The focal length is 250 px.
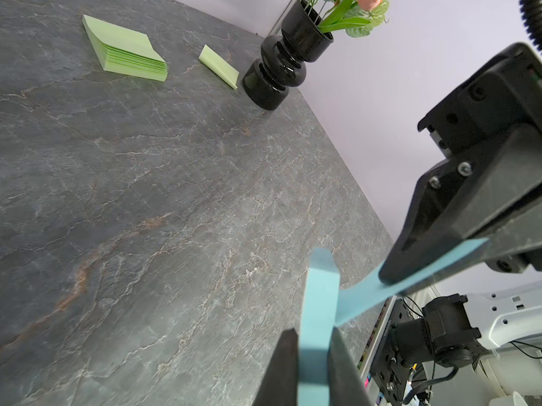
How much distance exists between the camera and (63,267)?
0.755ft

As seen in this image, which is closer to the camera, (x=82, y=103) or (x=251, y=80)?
(x=82, y=103)

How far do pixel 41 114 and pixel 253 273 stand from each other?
266 millimetres

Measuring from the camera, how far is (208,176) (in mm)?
363

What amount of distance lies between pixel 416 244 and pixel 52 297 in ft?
0.851

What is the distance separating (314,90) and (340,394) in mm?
734

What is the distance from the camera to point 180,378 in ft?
0.775

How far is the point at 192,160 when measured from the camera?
1.180 ft

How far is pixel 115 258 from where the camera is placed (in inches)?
9.97

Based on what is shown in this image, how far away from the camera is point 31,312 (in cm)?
20.8

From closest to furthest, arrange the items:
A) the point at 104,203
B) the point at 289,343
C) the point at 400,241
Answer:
1. the point at 289,343
2. the point at 400,241
3. the point at 104,203

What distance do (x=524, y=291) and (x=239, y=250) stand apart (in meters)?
0.377

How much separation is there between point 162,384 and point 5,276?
13.7 centimetres

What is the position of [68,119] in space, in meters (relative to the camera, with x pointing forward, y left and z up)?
(0.290, 0.205, 0.081)

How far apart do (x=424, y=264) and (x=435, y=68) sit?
62.5 centimetres

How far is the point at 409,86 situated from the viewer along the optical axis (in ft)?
1.858

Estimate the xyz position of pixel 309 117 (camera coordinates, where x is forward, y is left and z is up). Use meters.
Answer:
(0.666, -0.107, 0.216)

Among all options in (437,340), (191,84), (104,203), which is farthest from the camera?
(191,84)

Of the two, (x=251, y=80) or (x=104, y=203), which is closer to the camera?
(x=104, y=203)

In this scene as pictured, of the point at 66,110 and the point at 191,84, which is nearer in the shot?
the point at 66,110

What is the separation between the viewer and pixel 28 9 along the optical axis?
325 millimetres

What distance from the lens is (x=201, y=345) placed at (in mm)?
258

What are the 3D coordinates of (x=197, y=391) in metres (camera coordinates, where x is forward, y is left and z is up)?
(0.239, 0.064, -0.158)
